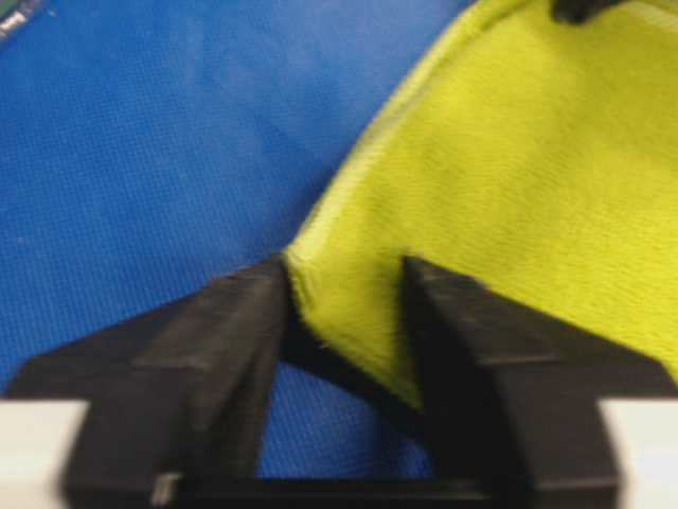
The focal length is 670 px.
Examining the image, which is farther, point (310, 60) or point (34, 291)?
point (310, 60)

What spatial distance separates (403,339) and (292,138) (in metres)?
0.06

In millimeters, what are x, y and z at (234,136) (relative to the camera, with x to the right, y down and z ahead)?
(-25, -31, 181)

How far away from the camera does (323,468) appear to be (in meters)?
0.15

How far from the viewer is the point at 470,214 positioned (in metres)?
0.18

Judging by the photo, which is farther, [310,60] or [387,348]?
[310,60]

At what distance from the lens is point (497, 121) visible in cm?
18.6

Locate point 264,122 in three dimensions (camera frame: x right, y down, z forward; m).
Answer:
(-0.017, -0.035, 0.183)

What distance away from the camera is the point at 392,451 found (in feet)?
0.48

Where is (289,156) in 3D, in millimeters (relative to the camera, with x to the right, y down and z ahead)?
(-10, -25, 179)

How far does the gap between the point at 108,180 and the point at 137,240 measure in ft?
0.06

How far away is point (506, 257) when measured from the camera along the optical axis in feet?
0.57

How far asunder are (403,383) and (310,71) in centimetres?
9.0

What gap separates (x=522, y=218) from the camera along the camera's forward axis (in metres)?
0.18

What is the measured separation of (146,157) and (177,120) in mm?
14

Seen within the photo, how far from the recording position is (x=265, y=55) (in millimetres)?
192

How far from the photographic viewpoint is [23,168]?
175 millimetres

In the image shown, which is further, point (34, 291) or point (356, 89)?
point (356, 89)

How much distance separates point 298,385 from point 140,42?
10.9 cm

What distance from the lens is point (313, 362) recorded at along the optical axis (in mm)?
159
